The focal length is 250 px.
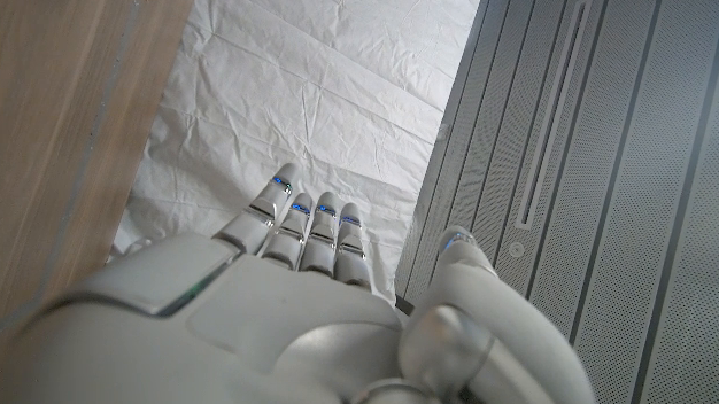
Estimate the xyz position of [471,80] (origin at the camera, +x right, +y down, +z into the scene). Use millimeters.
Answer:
(830, -829, 1925)

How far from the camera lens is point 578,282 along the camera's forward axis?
1.08 metres

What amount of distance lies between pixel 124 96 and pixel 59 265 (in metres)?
0.26

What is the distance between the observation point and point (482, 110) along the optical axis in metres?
1.76

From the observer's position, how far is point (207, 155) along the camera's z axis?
64.0 centimetres

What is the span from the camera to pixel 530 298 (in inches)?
47.75

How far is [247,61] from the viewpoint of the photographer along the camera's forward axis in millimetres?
682

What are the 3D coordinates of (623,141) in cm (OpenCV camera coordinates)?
(110.9, -23.4, 109.3)

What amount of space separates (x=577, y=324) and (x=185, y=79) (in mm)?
1567

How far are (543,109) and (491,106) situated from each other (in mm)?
351

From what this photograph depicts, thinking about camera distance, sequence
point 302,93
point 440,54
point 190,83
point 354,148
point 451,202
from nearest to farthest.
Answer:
point 190,83 < point 302,93 < point 354,148 < point 440,54 < point 451,202

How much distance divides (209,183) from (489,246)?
1409mm

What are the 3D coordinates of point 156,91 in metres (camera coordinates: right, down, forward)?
(-0.443, -0.223, 0.559)

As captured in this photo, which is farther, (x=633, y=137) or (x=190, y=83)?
(x=633, y=137)

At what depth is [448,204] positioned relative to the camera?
1.78 metres

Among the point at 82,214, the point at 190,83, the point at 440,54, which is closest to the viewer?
the point at 82,214

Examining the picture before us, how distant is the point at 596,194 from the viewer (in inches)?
44.04

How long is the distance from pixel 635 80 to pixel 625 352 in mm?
1026

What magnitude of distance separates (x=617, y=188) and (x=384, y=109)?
1027 mm

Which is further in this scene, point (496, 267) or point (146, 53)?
point (496, 267)

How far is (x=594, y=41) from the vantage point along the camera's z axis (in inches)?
51.04

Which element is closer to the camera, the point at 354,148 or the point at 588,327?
the point at 354,148

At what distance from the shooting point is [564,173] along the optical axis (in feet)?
4.08
